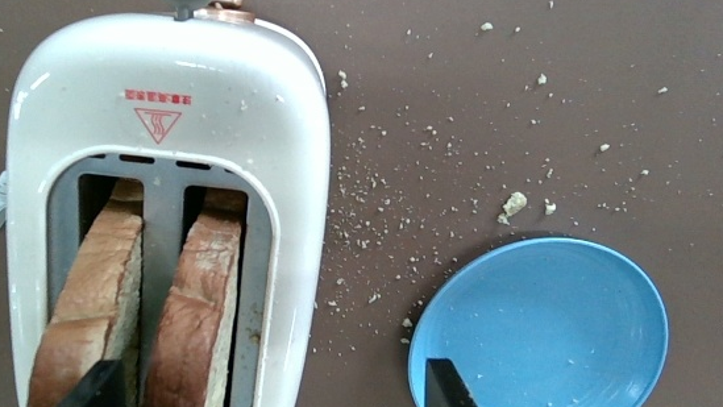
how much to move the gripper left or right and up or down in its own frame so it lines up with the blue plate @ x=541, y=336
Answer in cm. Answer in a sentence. Move the gripper 19.4 cm to the right and 8.4 cm down.
